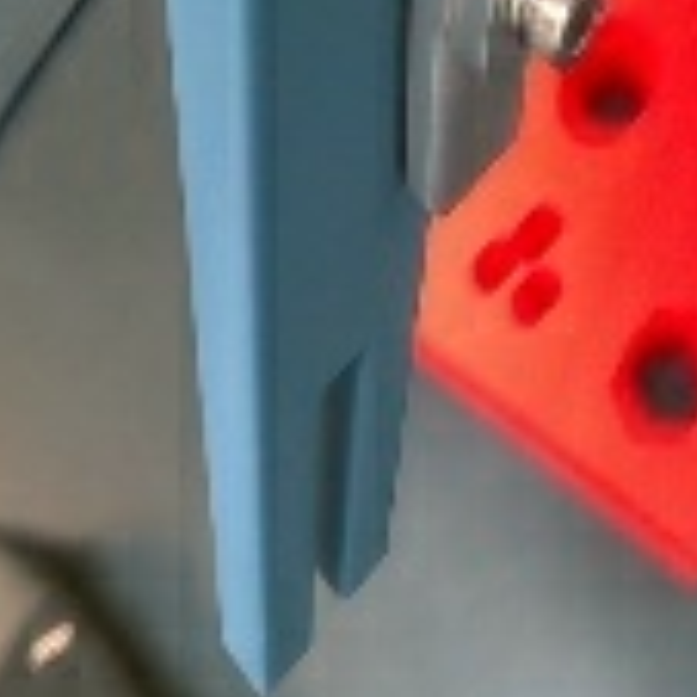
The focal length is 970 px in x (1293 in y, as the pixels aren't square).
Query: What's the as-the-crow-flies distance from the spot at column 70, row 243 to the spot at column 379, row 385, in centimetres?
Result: 37.8 centimetres.
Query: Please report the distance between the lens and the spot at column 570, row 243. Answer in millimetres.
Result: 389 millimetres.
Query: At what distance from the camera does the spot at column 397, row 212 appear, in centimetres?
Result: 15.0 centimetres.
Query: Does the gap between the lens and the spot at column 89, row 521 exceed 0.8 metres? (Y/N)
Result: N.
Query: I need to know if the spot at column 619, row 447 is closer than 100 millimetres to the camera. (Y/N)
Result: N.
